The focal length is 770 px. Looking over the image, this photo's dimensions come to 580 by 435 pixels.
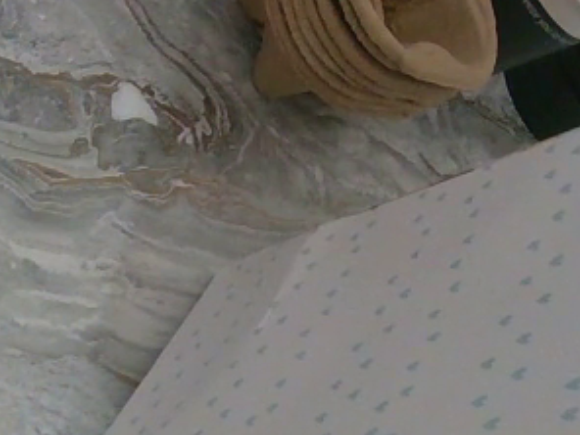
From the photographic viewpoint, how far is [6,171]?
0.885 ft

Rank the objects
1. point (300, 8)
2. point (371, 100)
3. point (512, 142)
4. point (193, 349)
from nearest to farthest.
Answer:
point (193, 349), point (300, 8), point (371, 100), point (512, 142)

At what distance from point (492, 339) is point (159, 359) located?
14.3 centimetres

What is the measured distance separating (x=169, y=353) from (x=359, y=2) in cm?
14.9

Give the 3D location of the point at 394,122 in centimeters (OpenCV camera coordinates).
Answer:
(5.7, -5.1, 43.8)

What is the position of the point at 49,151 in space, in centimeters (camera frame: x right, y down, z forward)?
(-8.9, -2.4, 28.4)

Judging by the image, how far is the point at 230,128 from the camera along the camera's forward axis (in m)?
0.351

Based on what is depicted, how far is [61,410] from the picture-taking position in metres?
0.255

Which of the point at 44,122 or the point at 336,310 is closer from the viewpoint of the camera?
the point at 336,310

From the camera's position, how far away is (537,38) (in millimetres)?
398

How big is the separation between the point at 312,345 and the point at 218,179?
0.135 metres

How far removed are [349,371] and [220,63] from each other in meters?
0.202

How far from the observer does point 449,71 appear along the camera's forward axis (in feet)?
1.092

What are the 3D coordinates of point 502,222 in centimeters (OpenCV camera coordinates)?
(5.4, 0.2, 20.4)

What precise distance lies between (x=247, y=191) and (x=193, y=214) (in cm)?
3.5

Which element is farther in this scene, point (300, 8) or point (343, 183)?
point (343, 183)

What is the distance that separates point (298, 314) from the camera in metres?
0.239

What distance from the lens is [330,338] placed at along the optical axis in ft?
0.705

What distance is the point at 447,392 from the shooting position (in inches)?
6.54

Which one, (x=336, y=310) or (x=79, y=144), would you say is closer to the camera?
(x=336, y=310)

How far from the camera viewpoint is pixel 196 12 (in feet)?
1.178

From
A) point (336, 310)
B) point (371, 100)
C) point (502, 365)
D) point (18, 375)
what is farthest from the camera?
point (371, 100)

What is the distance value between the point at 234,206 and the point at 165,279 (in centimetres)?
5.3
